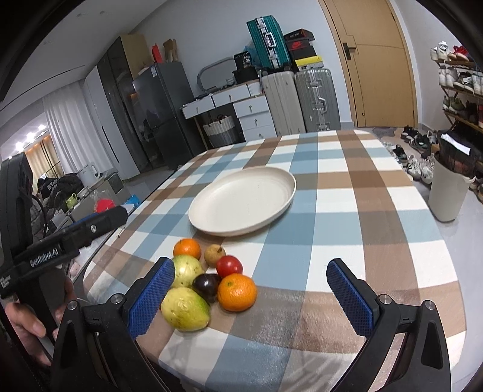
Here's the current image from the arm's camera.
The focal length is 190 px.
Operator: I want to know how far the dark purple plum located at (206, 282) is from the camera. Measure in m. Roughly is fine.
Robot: The camera is 0.2 meters from the dark purple plum located at (206, 282).
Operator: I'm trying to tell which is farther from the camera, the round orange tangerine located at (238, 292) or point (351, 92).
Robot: Point (351, 92), it's more distant.
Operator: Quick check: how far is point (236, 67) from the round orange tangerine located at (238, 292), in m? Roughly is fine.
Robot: Around 2.4 meters.
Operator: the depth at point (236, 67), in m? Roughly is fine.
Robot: It's about 1.7 meters away.
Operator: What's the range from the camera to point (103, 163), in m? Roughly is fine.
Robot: It's roughly 2.6 meters from the lens.
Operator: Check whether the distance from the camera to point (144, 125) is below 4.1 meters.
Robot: yes
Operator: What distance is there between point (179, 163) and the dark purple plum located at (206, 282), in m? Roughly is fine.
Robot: About 2.4 meters apart.
